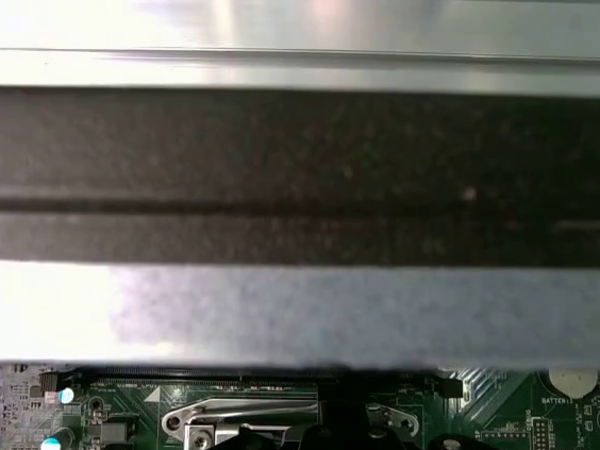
How far from the camera would you say pixel x=547, y=444 is? Tell me briefly.
17 cm or so.

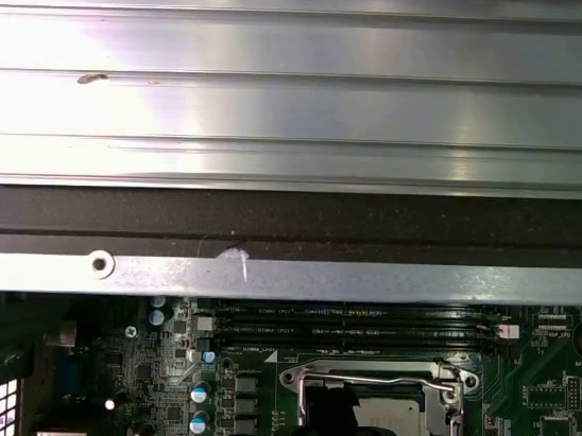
How far from the camera would you say pixel x=442, y=107 is? Tell me briefly.
26 cm or so.

